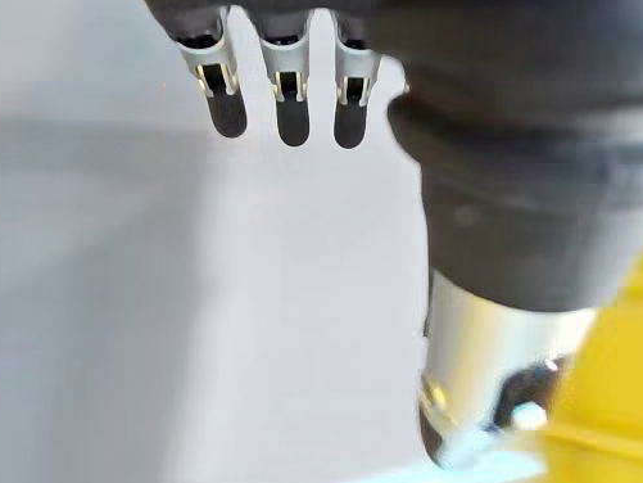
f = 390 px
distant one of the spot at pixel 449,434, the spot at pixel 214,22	The spot at pixel 214,22
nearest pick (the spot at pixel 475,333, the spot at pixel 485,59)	The spot at pixel 485,59
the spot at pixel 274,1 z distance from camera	69 mm
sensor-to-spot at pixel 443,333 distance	87 mm
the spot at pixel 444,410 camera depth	96 mm
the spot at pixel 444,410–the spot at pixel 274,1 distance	98 mm
